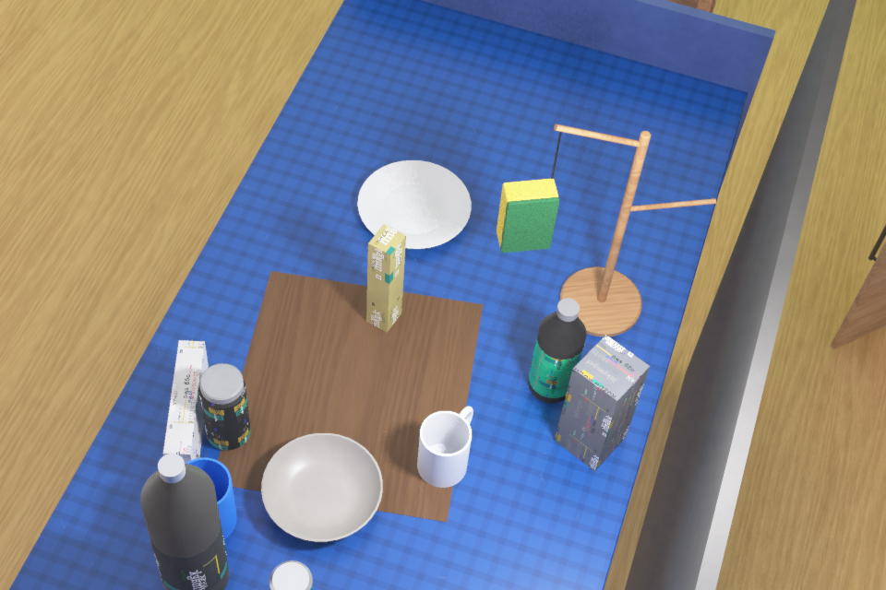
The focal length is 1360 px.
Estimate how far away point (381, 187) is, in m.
2.192
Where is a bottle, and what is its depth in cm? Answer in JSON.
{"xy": [185, 526], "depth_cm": 158.9}
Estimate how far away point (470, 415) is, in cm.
190.6
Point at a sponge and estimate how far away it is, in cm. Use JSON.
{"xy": [527, 215], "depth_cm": 181.9}
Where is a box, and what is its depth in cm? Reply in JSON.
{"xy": [186, 402], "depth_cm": 185.0}
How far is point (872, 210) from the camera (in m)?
3.437
